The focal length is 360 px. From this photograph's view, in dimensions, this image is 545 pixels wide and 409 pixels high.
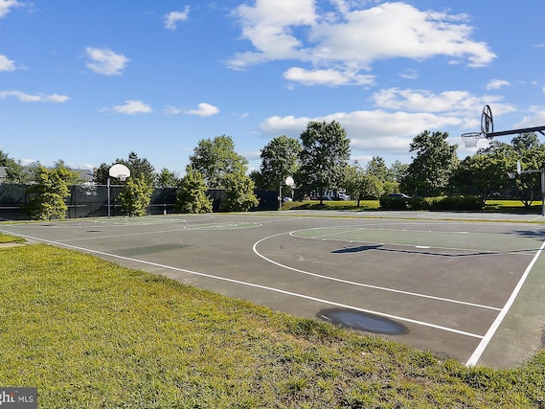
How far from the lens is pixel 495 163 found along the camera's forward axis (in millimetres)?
36412

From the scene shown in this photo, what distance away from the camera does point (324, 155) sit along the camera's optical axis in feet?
160

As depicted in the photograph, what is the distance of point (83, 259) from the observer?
9158 millimetres

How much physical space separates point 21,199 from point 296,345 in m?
26.8

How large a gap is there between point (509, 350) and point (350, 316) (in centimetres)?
194

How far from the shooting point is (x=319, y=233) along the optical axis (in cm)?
1602

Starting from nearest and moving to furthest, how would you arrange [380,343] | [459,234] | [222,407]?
[222,407]
[380,343]
[459,234]

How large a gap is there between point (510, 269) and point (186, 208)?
91.2 feet

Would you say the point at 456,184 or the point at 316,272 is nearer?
the point at 316,272

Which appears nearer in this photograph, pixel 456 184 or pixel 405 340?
pixel 405 340

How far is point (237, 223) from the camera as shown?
21612 millimetres

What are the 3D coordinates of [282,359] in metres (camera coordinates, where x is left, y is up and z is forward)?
(-0.10, -1.61, 3.72)

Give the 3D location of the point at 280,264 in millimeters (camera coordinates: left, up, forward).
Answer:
(-190, -1486, 8795)

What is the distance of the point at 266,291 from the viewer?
6428mm

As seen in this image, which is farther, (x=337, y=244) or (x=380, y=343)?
(x=337, y=244)

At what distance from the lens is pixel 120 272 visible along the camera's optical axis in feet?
25.0

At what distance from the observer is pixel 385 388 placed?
3.17 metres

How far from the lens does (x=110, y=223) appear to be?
21.4m

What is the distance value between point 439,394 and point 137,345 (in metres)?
3.08

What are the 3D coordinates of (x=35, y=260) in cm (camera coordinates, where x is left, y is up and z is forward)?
(585, -138, 893)

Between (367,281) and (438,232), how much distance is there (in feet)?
35.3

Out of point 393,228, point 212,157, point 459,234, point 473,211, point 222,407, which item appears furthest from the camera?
point 212,157

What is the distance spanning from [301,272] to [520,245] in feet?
28.1
